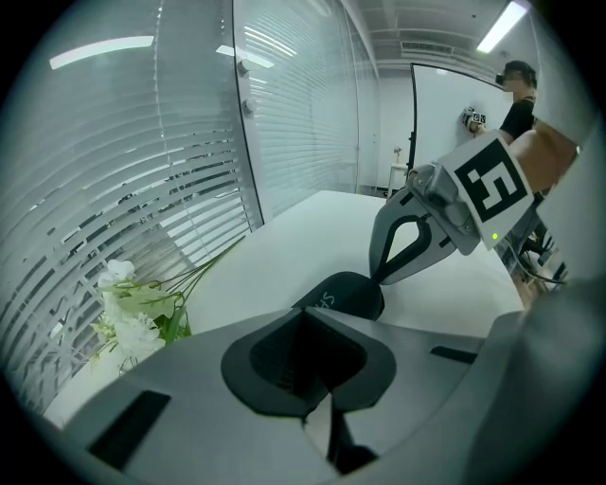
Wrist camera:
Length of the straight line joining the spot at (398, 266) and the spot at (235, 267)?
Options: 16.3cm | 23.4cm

23.4cm

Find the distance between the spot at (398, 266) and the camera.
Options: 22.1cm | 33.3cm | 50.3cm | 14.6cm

14.6cm

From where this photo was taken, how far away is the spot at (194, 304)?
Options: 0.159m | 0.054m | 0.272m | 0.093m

0.159m

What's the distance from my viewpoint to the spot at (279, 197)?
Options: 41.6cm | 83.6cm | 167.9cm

41.6cm

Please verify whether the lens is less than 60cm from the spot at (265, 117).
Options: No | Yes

Yes

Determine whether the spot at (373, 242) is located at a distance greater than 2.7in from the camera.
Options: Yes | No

Yes

